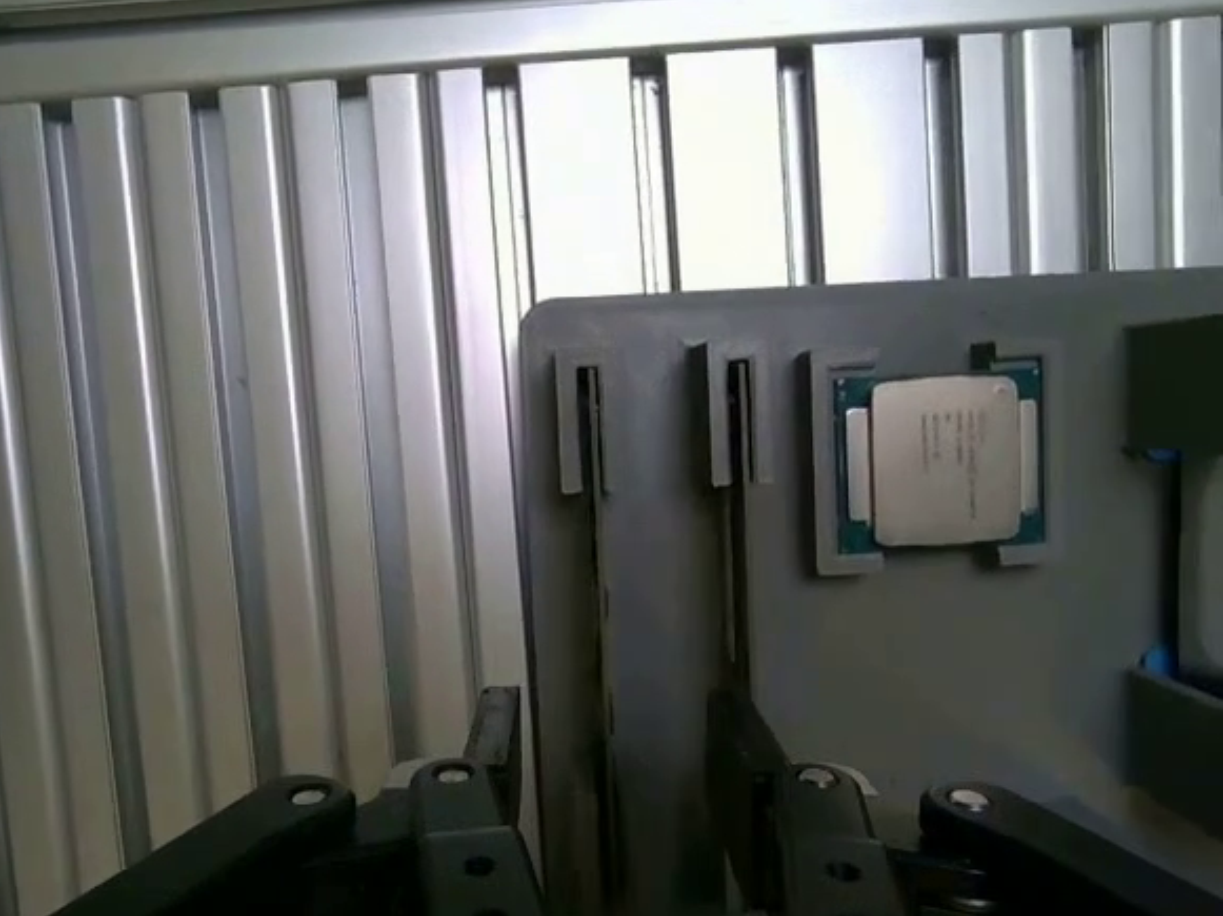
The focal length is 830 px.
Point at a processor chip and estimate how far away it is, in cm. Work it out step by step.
Position in the image: (944, 432)
Edge pixels: (945, 378), (948, 544)
Size in the image = √((948 - 945)² + (544 - 378)²) = 166 px
Actual size ≈ 4.2 cm
Depth = focal length × actual size / size in the image = 830 × 4.2 / 166 = 21.0 cm
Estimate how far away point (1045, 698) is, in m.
0.224
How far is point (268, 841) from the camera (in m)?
0.089
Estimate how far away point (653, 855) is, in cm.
22.6
